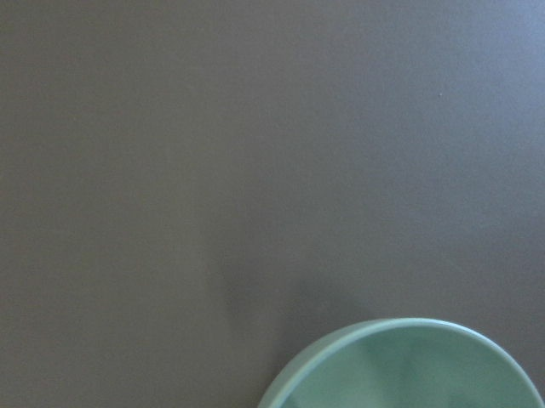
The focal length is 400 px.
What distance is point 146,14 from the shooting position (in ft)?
0.646

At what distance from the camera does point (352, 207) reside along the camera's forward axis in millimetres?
211

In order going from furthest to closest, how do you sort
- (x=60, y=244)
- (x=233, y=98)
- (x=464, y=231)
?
(x=464, y=231) → (x=233, y=98) → (x=60, y=244)

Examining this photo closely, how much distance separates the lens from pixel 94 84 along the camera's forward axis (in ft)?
0.617

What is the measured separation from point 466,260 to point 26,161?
0.230m

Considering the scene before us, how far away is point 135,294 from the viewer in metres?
0.183

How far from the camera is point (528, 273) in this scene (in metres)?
0.232

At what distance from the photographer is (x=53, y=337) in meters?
0.174

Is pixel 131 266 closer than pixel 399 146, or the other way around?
pixel 131 266

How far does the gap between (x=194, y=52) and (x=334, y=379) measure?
0.177 m

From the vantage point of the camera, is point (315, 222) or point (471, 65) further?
point (471, 65)

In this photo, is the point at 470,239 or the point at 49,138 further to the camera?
the point at 470,239

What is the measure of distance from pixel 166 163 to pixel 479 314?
189mm

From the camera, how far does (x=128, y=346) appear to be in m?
0.180

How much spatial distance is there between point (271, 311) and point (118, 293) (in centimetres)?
7.2

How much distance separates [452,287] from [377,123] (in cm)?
10.0

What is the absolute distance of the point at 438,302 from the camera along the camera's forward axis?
0.217 meters

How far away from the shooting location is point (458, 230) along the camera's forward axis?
0.736 ft

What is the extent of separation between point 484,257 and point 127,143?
20.4 centimetres

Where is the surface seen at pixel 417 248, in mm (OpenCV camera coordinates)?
(79, 23, 218)

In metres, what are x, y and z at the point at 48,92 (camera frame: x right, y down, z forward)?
(-0.104, -0.053, 0.183)

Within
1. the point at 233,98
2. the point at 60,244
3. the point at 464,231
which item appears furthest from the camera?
the point at 464,231

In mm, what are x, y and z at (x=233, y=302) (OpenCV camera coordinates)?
(-19, 47, 193)
